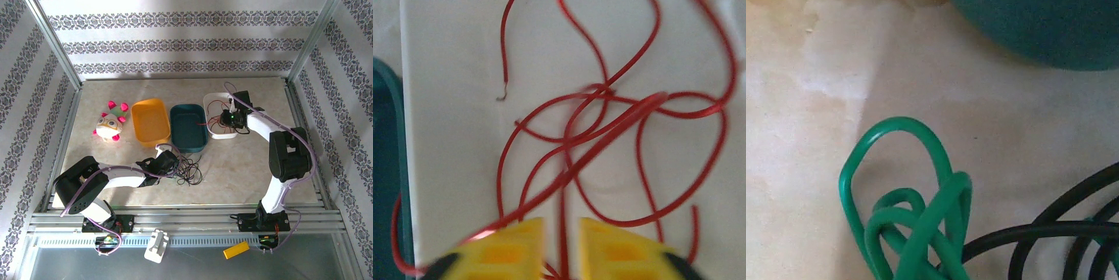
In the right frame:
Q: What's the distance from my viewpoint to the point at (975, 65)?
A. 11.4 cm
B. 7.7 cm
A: A
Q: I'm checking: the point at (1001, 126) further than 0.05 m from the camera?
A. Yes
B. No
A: A
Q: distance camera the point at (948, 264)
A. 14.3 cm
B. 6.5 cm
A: B
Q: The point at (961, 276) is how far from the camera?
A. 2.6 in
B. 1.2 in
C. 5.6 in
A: A
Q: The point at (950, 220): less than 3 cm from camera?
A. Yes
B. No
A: B
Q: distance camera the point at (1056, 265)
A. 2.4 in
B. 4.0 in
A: B
